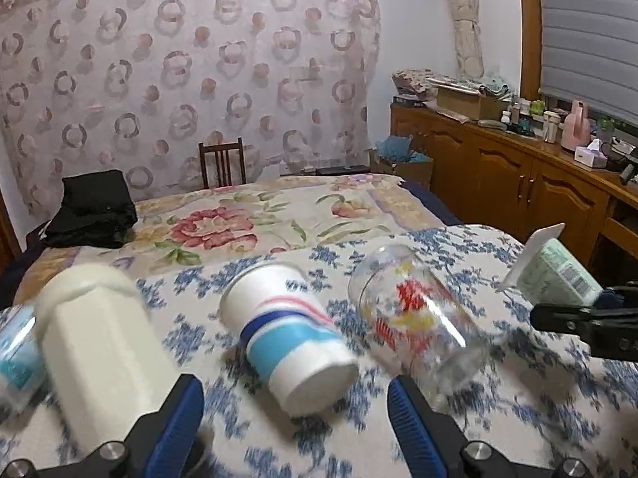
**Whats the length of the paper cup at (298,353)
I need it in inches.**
It measures roughly 3.9 in.

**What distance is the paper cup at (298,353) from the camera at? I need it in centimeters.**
I'd say 18.7 cm.

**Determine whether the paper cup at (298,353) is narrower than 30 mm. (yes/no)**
No.

